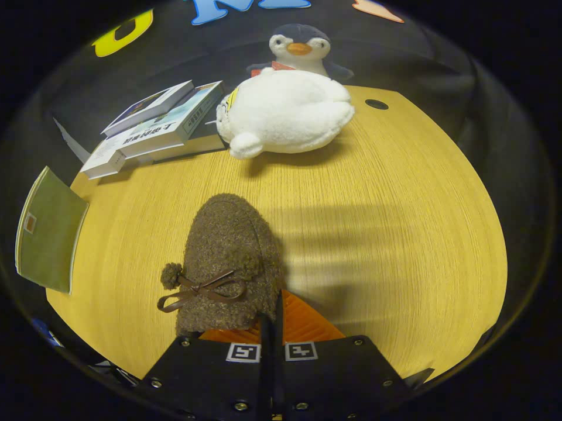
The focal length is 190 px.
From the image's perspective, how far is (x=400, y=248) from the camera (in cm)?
18.2

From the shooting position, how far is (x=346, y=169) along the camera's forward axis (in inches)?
9.75

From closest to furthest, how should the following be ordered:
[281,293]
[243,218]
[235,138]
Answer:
[281,293]
[243,218]
[235,138]

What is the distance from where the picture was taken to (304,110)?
0.185m

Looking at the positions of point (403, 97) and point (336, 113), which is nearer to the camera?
point (336, 113)

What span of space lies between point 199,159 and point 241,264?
0.253 m

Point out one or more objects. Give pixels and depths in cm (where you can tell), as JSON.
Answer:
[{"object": "white penguin plush", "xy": [285, 111], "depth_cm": 18.6}, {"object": "wooden table", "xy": [390, 234], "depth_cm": 19.3}, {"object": "green booklet", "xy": [48, 231]}, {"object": "brown fuzzy shoe", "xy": [226, 263], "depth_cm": 11.7}]

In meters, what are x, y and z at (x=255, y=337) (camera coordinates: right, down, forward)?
(-0.013, 0.076, 0.079)

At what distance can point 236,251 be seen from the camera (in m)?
0.122

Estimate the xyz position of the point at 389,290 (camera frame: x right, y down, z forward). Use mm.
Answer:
(113, 94, 160)

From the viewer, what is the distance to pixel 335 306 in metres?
0.161

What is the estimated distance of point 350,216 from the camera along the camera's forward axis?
0.694 ft

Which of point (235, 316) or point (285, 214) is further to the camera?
point (285, 214)

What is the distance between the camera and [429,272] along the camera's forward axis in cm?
16.0

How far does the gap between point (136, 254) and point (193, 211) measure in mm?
119

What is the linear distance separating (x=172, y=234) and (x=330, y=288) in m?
0.208

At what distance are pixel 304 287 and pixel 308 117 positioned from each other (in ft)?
0.672

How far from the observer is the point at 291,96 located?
0.179 m
